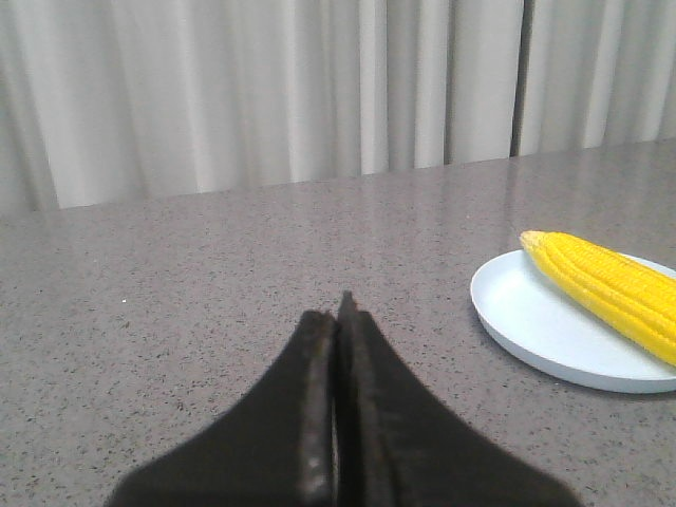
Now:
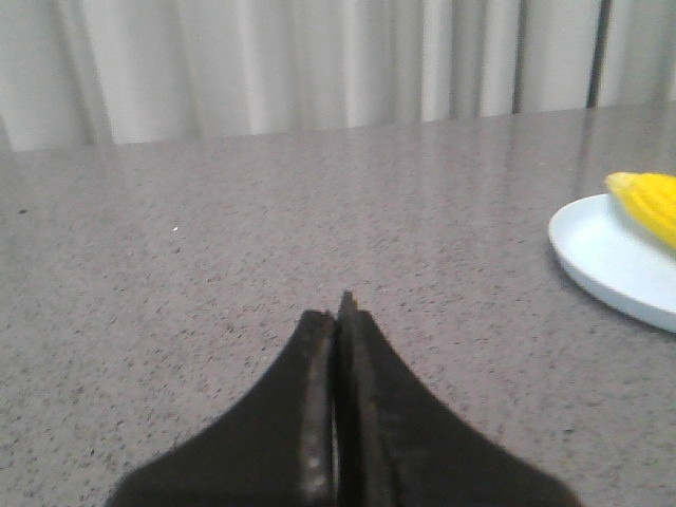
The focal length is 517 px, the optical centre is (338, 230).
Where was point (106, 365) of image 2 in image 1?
[60, 452]
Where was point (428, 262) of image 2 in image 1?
hidden
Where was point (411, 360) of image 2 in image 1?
hidden
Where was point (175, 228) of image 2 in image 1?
[124, 300]
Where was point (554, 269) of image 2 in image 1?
[475, 326]
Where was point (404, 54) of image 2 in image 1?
[341, 113]
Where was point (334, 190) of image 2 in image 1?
[278, 252]
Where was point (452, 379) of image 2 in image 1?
hidden
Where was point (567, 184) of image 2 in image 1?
[490, 237]
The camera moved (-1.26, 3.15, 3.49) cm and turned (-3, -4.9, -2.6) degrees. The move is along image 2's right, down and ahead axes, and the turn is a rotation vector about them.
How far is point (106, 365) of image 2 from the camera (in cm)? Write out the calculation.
In image 1: (60, 452)
Lens distortion: small
With the camera's turn undone = (60, 452) rotated by (3, 4.9, 2.6) degrees = (111, 401)
Parallax in y = 401 − 365 = 36 px
Pixels from centre = 401 − 230 = 171 px
Depth = (focal length × move down − pixels from centre × move ahead) / parallax = (517 × 3.15 − 171 × 3.49) / 36 = (1628.55 − 596.79) / 36 = 1031.76 / 36 = 28.7 cm
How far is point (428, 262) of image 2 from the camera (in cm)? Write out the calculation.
In image 1: hidden, so can't triangulate
Depth by eye ≈ 37.9 cm
